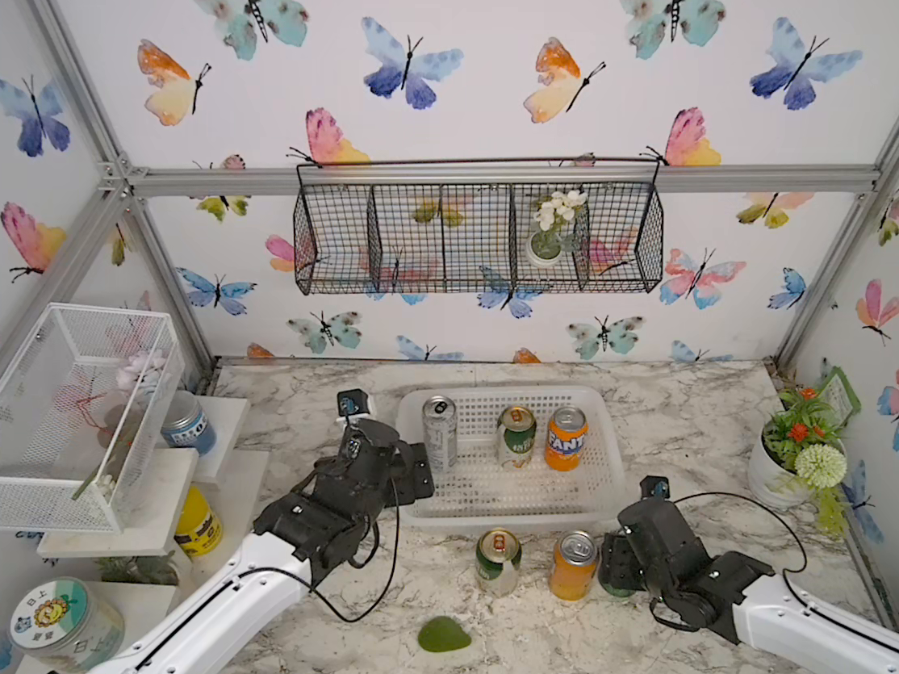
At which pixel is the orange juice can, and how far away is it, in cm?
(575, 559), 84.4 cm
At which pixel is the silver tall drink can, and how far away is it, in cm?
(440, 412), 95.9 cm
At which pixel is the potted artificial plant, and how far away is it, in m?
(800, 451), 0.910 m
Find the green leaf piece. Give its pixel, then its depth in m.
(439, 634), 0.870 m
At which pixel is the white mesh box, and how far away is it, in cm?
(75, 423), 75.4 cm
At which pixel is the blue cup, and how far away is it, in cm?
(185, 422), 83.4 cm
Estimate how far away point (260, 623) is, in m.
0.51
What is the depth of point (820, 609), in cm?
54.1
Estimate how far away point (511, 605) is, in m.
0.91
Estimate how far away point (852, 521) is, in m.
1.05
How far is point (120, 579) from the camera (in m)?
0.82
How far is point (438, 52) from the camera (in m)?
0.84
